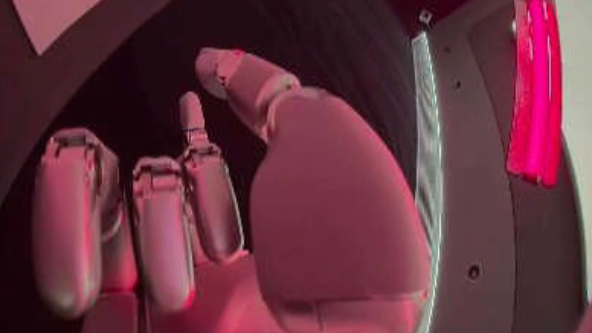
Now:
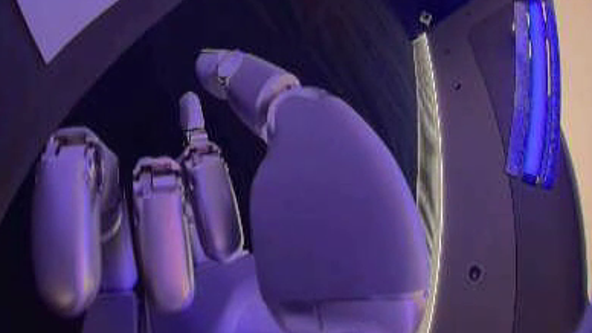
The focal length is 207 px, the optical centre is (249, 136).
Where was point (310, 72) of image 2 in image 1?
[310, 72]
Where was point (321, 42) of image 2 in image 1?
[320, 40]
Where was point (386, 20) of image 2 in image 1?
[386, 19]
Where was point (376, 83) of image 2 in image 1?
[375, 82]
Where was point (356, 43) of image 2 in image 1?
[355, 42]
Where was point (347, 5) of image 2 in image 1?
[346, 3]
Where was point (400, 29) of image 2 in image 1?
[400, 28]
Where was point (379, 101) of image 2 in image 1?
[378, 100]
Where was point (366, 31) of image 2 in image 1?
[366, 29]
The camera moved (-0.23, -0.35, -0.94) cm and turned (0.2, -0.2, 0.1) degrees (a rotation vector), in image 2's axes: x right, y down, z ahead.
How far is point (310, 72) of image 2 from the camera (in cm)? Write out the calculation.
Same point in image 1: (310, 72)
Lens distortion: too large to triangulate
Depth ≈ 100.4 cm
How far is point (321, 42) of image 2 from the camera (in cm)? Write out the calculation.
Same point in image 1: (320, 40)
Lens distortion: too large to triangulate
Depth ≈ 110.1 cm
